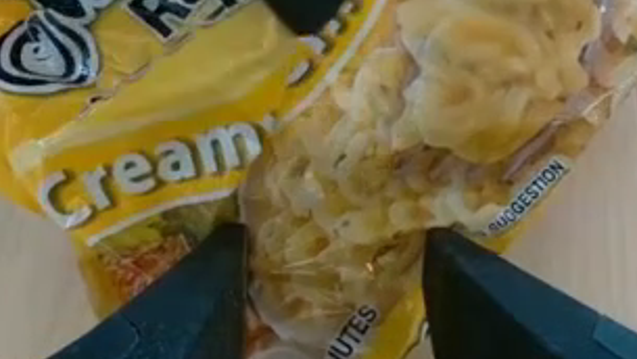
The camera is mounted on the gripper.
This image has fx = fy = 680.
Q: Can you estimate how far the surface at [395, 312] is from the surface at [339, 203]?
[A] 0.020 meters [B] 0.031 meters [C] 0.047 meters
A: [A] 0.020 meters
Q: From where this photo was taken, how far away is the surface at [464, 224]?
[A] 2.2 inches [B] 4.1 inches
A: [B] 4.1 inches
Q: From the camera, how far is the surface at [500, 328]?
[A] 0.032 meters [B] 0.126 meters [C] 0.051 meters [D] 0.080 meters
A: [D] 0.080 meters
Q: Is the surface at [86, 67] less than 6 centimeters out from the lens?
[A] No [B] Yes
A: [A] No
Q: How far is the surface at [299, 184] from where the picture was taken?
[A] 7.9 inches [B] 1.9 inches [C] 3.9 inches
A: [C] 3.9 inches
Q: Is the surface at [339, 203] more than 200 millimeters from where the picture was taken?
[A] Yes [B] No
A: [B] No
